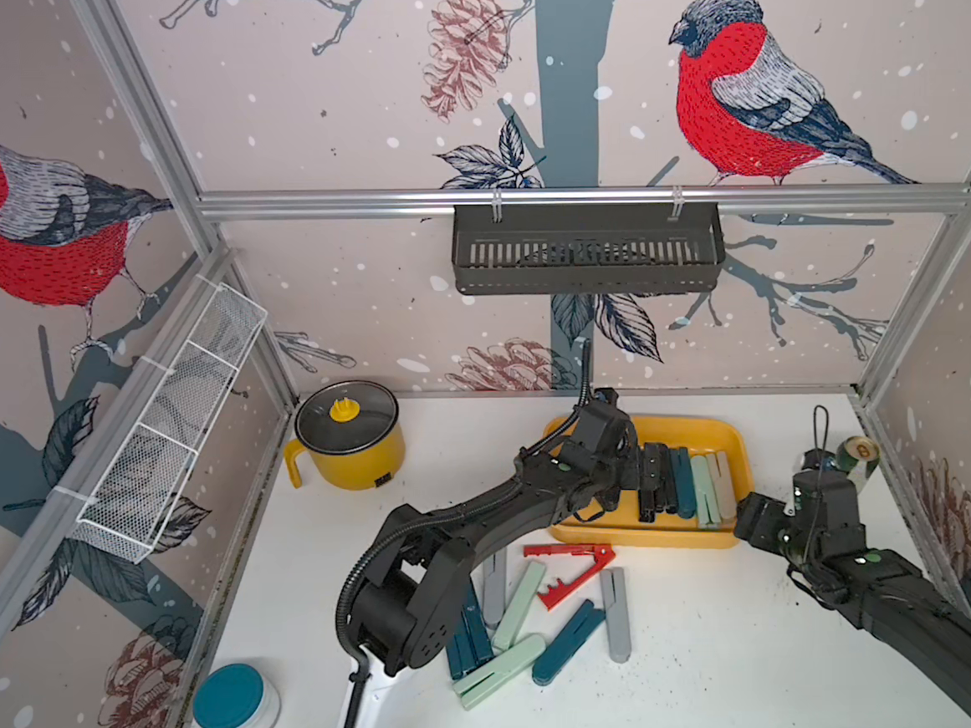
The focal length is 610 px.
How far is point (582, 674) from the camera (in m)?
0.875
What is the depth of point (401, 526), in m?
0.563
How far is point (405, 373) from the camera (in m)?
1.244
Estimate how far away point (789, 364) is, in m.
1.224
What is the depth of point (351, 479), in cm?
107.6
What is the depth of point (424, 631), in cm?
53.7
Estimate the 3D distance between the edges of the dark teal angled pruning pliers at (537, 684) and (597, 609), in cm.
13.7
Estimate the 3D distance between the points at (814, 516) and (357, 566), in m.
0.477
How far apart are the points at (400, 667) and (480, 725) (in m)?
0.341
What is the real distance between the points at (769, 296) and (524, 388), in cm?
50.6
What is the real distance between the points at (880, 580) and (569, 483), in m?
0.333
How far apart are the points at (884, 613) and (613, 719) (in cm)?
41.4
